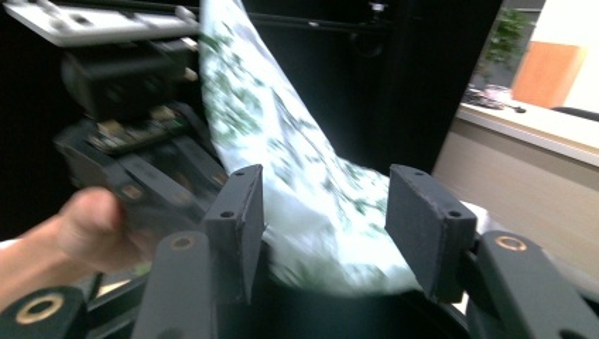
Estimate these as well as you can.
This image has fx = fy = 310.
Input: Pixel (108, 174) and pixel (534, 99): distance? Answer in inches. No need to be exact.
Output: 180 inches
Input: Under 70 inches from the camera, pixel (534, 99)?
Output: no
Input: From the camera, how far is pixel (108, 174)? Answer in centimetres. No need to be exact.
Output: 14 centimetres
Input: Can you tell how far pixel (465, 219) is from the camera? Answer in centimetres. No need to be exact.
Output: 7 centimetres
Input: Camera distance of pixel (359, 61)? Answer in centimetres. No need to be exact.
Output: 164 centimetres
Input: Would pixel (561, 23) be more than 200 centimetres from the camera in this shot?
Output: yes
